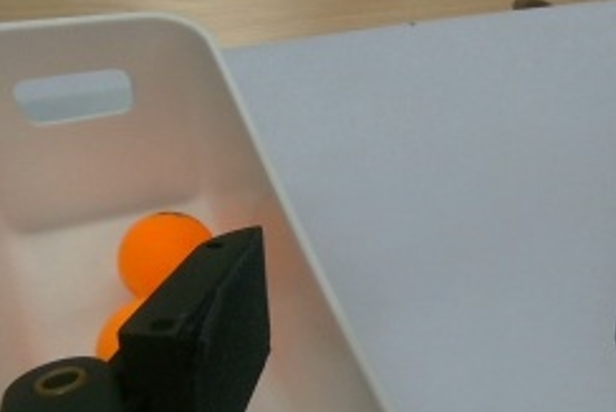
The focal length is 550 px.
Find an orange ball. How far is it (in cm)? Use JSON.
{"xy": [162, 238], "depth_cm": 20.8}
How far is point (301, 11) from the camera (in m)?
0.413
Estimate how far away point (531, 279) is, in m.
0.299
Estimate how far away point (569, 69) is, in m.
0.412
